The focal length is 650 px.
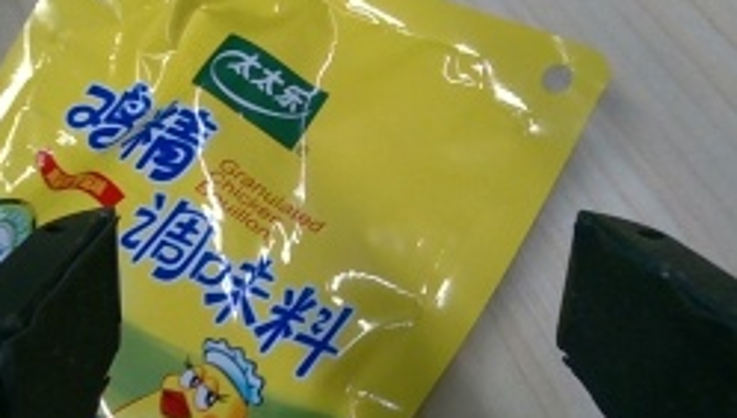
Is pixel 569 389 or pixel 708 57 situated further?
pixel 708 57

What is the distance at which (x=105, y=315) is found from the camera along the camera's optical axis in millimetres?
85

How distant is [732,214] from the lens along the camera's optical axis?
0.168m

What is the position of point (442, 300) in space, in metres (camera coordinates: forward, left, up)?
(0.158, -0.017, -0.022)

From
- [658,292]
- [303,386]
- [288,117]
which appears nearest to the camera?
[658,292]

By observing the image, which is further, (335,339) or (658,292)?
(335,339)

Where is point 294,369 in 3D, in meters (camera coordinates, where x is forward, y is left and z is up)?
(0.148, 0.017, -0.037)

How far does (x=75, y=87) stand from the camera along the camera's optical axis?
175 millimetres

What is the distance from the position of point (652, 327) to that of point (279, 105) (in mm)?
111

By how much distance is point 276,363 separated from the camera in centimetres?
14.8

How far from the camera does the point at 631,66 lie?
0.181 meters

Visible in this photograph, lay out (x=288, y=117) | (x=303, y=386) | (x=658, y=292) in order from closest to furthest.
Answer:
(x=658, y=292) → (x=303, y=386) → (x=288, y=117)

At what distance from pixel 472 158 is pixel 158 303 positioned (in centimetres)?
8.4

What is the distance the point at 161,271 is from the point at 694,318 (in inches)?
4.45

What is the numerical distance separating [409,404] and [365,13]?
10.2 cm

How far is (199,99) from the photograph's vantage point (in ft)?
0.540

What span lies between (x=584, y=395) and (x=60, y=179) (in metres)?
0.144

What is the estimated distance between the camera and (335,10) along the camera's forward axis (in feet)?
0.586

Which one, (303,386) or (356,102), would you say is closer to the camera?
(303,386)

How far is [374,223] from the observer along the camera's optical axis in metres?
0.162

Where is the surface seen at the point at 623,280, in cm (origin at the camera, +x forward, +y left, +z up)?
(8.9, -3.3, -0.9)

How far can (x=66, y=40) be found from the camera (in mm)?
177

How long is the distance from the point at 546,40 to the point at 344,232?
6.9 cm
